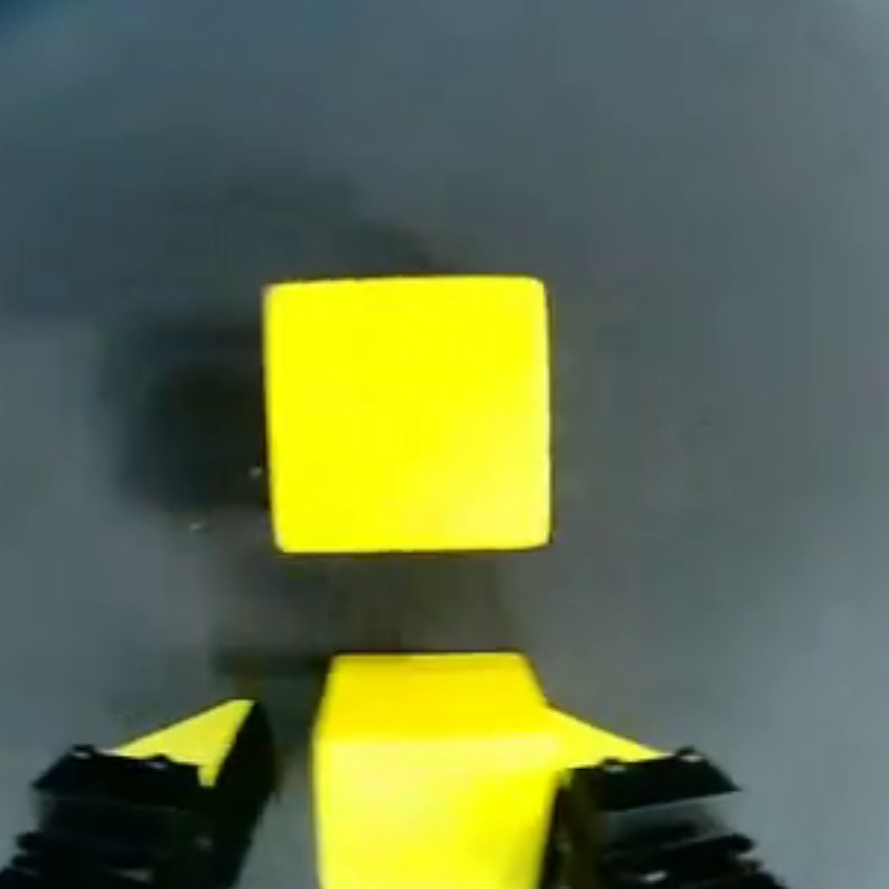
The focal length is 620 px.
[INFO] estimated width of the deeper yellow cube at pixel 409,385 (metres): 0.030
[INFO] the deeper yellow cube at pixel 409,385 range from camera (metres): 0.065
